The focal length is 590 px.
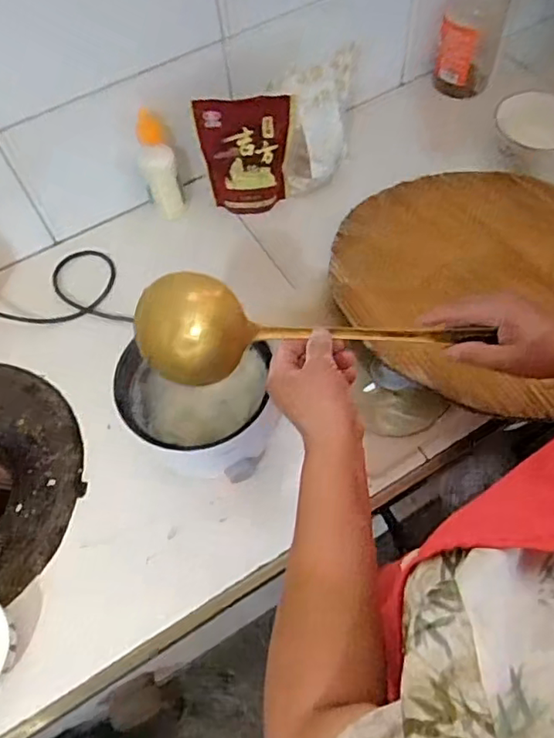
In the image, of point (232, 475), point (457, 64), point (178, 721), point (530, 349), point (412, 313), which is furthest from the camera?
point (178, 721)

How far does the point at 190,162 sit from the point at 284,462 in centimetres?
47.6

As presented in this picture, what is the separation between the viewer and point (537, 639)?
227 millimetres

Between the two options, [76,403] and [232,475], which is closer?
[232,475]

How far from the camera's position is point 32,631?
2.157ft

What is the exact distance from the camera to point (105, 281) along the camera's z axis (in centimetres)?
86.5

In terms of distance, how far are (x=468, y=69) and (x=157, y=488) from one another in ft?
2.782

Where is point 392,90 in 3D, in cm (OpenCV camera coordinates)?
(19.5, -46.9, 99.6)

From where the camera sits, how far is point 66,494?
746mm

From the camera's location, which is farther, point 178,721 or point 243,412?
point 178,721

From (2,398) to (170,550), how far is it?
1.099 feet

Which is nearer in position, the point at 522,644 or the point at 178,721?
the point at 522,644

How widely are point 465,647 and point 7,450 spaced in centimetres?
74.5

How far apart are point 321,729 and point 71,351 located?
1.997ft

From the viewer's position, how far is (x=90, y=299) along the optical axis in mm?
861

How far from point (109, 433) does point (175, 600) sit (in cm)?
22.4

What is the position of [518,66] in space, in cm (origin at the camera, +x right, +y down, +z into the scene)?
(41.2, -51.8, 100.8)

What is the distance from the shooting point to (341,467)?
44.6 centimetres

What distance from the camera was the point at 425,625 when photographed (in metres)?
0.242

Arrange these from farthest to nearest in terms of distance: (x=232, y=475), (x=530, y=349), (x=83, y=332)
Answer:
(x=83, y=332) > (x=232, y=475) > (x=530, y=349)

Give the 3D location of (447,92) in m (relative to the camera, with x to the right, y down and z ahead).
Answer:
(0.295, -0.477, 1.018)

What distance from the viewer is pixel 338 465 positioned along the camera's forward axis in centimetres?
44.7

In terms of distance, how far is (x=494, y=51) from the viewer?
3.271 ft
